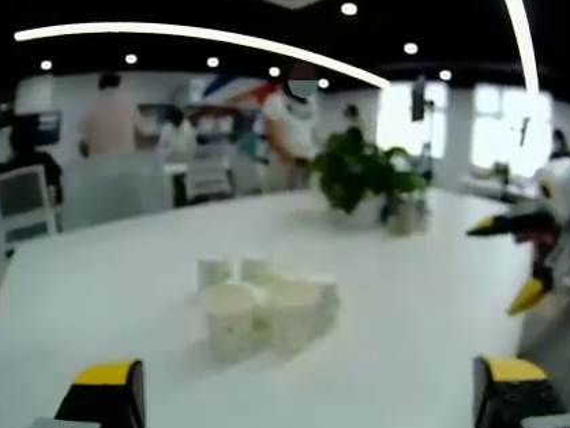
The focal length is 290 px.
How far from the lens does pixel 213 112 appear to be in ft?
17.12

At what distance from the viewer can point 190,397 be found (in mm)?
273

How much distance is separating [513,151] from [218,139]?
17.764ft

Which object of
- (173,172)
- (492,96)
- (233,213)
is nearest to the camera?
(233,213)

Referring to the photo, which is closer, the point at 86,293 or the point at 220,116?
the point at 86,293

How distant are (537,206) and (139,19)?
468.2 centimetres

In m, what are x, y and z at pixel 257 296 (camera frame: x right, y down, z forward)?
(-0.037, 0.107, 0.367)

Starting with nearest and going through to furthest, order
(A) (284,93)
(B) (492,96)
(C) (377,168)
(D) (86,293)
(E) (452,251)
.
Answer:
(D) (86,293) → (E) (452,251) → (C) (377,168) → (A) (284,93) → (B) (492,96)

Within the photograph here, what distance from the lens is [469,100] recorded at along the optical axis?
4.44 meters

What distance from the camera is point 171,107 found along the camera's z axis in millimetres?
4720

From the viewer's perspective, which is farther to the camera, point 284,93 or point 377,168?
point 284,93

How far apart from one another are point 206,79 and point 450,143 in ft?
15.95

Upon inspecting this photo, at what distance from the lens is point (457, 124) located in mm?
4710

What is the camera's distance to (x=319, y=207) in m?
1.22

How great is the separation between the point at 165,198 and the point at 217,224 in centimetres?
34.3

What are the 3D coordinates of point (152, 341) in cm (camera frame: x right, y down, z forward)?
(-19.9, 18.2, 36.5)

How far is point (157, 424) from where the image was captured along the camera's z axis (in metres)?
0.23

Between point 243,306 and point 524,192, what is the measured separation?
11.378 ft

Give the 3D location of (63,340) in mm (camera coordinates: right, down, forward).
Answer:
(-361, 189, 331)

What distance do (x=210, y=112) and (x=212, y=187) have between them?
9.367 ft

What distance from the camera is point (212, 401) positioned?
0.27 meters

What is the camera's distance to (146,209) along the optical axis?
1092mm

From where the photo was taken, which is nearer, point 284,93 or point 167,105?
point 284,93
